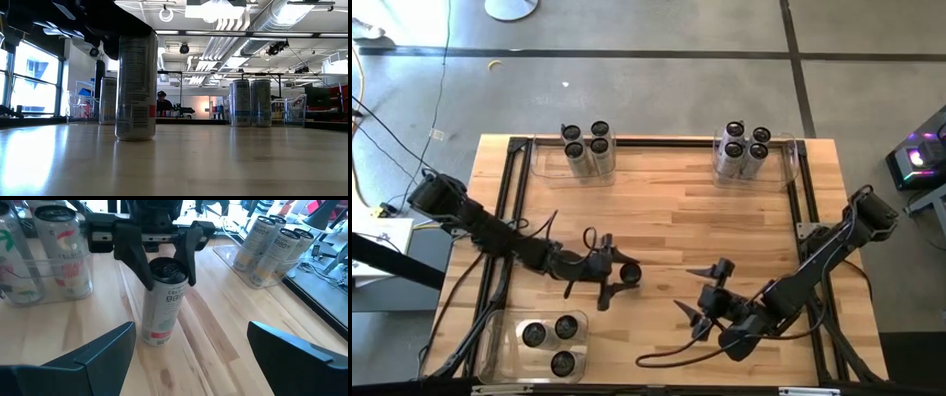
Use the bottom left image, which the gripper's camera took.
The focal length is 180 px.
Q: what's the side-to-side gap from the fingers to the can at <163, 303>
Measure in m.
A: 0.029 m left.
Q: Compute the distance along the gripper's forward axis from the finger tips to the can at <163, 303>. Measure in m.
A: 0.123 m.
